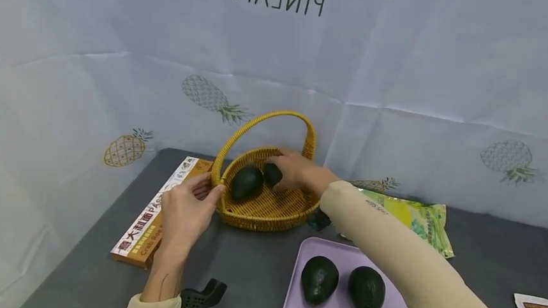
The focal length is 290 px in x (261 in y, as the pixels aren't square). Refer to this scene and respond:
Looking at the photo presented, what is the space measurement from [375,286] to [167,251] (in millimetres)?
331

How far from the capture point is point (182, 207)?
426 mm

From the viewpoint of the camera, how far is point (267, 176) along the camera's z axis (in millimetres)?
676

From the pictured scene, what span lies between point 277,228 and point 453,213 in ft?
1.49

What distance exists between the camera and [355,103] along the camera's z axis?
0.53 metres

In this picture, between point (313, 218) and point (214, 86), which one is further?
point (214, 86)

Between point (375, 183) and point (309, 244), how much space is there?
0.24m

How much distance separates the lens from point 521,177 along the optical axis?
58.4cm

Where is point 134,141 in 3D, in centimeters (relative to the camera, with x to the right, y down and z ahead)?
(-33.8, -3.4, 73.4)

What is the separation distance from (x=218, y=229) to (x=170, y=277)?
0.23 meters

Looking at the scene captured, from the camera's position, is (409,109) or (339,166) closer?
(409,109)

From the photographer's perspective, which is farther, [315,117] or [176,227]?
[315,117]

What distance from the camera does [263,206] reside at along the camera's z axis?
0.65 m

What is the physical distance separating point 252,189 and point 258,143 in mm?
131

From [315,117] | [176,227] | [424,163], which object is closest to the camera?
[176,227]

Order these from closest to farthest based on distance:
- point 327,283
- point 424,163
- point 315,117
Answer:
point 327,283 → point 315,117 → point 424,163

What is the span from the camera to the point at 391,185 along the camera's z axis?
2.268 feet

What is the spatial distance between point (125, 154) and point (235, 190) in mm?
324

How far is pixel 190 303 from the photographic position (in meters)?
0.40

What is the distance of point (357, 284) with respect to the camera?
481 mm

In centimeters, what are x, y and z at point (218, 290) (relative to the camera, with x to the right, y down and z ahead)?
(-7.7, 21.4, 41.8)

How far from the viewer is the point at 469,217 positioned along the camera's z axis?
696 millimetres

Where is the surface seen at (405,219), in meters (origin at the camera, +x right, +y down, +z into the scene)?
(0.287, 0.159, 0.622)
